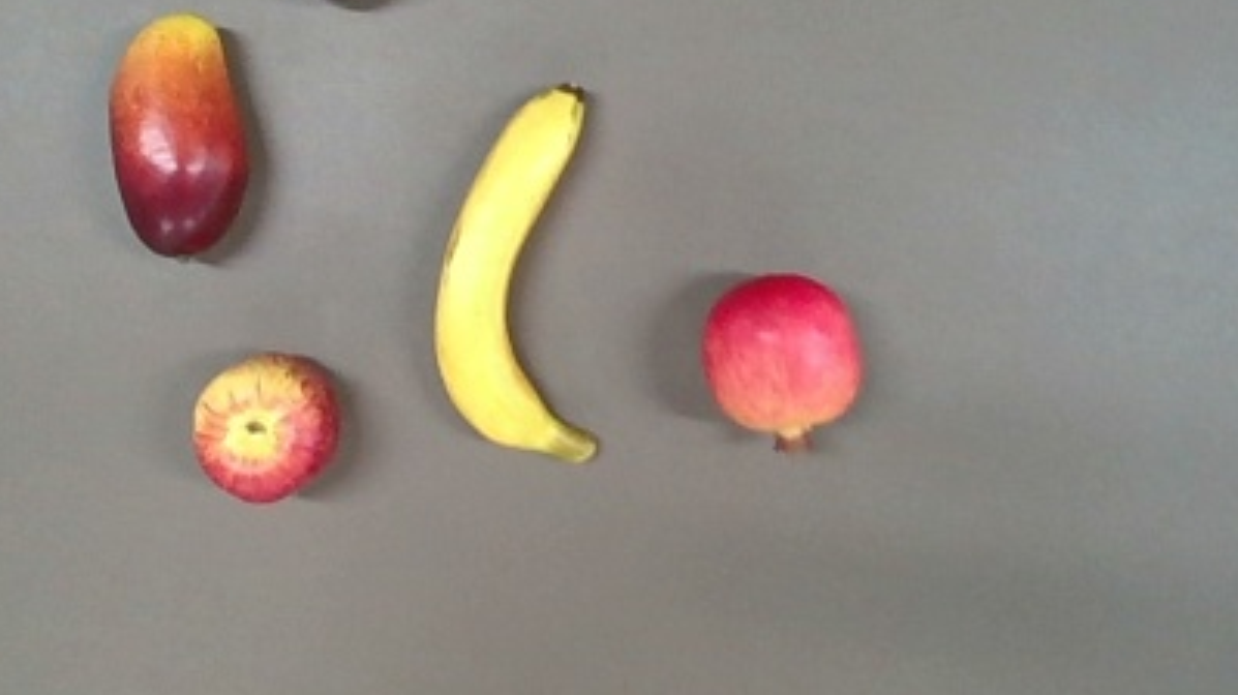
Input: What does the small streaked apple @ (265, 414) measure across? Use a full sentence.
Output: The breadth of the small streaked apple @ (265, 414) is about 2.8 in.
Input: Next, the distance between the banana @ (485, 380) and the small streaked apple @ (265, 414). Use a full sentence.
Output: The vector from the banana @ (485, 380) to the small streaked apple @ (265, 414) has a length of 4.3 in.
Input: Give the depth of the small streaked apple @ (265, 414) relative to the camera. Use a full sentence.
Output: The distance from the camera to the small streaked apple @ (265, 414) is 23.1 in.
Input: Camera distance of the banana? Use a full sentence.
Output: The range from the camera to the banana is 23.7 in.
